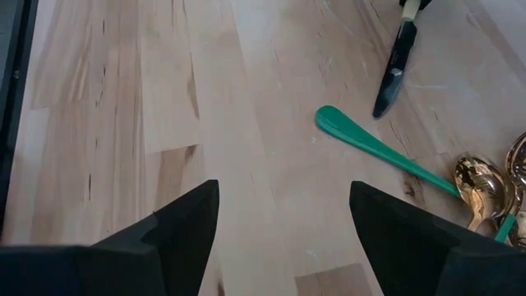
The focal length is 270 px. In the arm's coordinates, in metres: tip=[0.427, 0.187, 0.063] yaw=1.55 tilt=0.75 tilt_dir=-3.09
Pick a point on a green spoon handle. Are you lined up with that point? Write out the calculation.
Green spoon handle: at (334, 123)
Spot straight below the gripper: (284, 216)
Gap right in the image ~ 0.040 m
Gap up in the image ~ 0.069 m
Image right, in the arm's axes = (cos(yaw), sin(yaw)) = (cos(1.55), sin(1.55)) = (0.021, 1.000)
Image up, in the arm's axes = (-sin(yaw), cos(yaw)) = (-1.000, 0.021)
Move = gap right * image right + gap up * image up = 0.040 * (0.021, 1.000) + 0.069 * (-1.000, 0.021) = (-0.068, 0.041) m
Goal = tip + move = (0.427, 0.187) + (-0.068, 0.041) = (0.359, 0.228) m
Distance to move = sqrt((-0.068)**2 + 0.041**2) = 0.079 m
Lined up (within 0.02 m)? 0.079 >= 0.02, so no
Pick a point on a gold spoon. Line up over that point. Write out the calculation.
Gold spoon: at (479, 179)
Spot straight below the gripper: (284, 216)
Gap right in the image ~ 0.135 m
Gap up in the image ~ 0.025 m
Image right, in the arm's axes = (cos(yaw), sin(yaw)) = (cos(1.55), sin(1.55)) = (0.021, 1.000)
Image up, in the arm's axes = (-sin(yaw), cos(yaw)) = (-1.000, 0.021)
Move = gap right * image right + gap up * image up = 0.135 * (0.021, 1.000) + 0.025 * (-1.000, 0.021) = (-0.022, 0.136) m
Goal = tip + move = (0.427, 0.187) + (-0.022, 0.136) = (0.405, 0.323) m
Distance to move = sqrt((-0.022)**2 + 0.136**2) = 0.138 m
Lined up to begin with (within 0.02 m)? 0.138 >= 0.02, so no
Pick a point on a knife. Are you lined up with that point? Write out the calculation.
Knife: at (391, 80)
Spot straight below the gripper: (284, 216)
Gap right in the image ~ 0.090 m
Gap up in the image ~ 0.108 m
Image right, in the arm's axes = (cos(yaw), sin(yaw)) = (cos(1.55), sin(1.55)) = (0.021, 1.000)
Image up, in the arm's axes = (-sin(yaw), cos(yaw)) = (-1.000, 0.021)
Move = gap right * image right + gap up * image up = 0.090 * (0.021, 1.000) + 0.108 * (-1.000, 0.021) = (-0.106, 0.092) m
Goal = tip + move = (0.427, 0.187) + (-0.106, 0.092) = (0.321, 0.279) m
Distance to move = sqrt((-0.106)**2 + 0.092**2) = 0.140 m
Lined up (within 0.02 m)? 0.140 >= 0.02, so no
